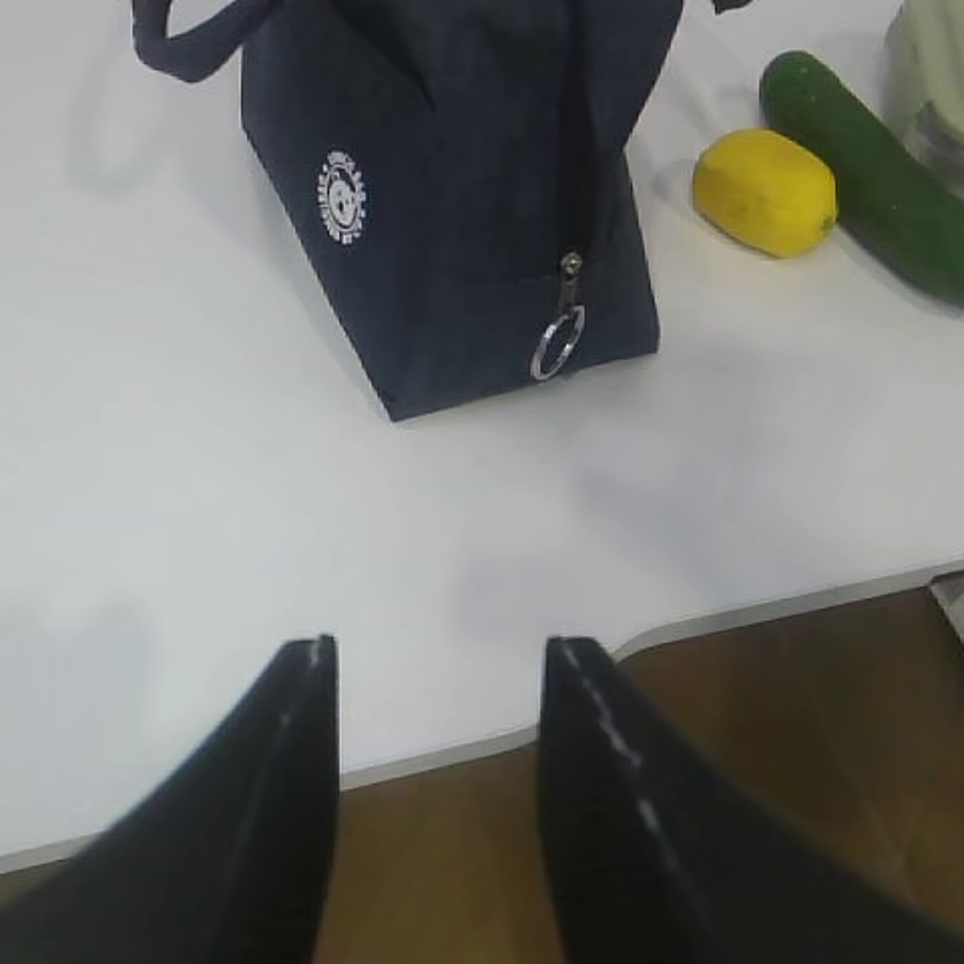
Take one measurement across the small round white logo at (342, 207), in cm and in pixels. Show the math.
Actual size ≈ 3.4 cm
Edges: (336, 151), (347, 244)
Size in pixels = √((347 - 336)² + (244 - 151)²) = 94 px
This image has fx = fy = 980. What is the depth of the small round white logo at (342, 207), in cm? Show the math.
Depth = focal length · actual size / size in pixels = 980 · 3.4 / 94 = 35.4 cm
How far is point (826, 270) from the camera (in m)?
0.431
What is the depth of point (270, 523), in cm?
35.8
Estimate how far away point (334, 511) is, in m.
0.361
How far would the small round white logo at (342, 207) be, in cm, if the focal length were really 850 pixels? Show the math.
Depth = focal length · actual size / size in pixels = 850 · 3.4 / 94 = 30.7 cm
